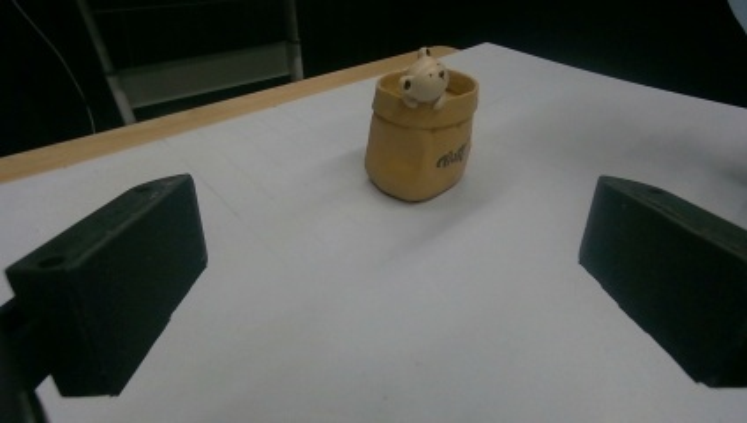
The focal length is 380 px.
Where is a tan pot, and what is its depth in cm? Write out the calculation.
Position in the image: (423, 140)
Edges: (409, 202), (432, 57)
Size in the image = sqrt((432 - 409)^2 + (202 - 57)^2) = 147 px
Actual size ≈ 10.1 cm
Depth = focal length * actual size / size in the image = 380 * 10.1 / 147 = 26.1 cm
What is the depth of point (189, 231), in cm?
8.0
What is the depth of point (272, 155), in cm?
34.0
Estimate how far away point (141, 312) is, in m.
0.066
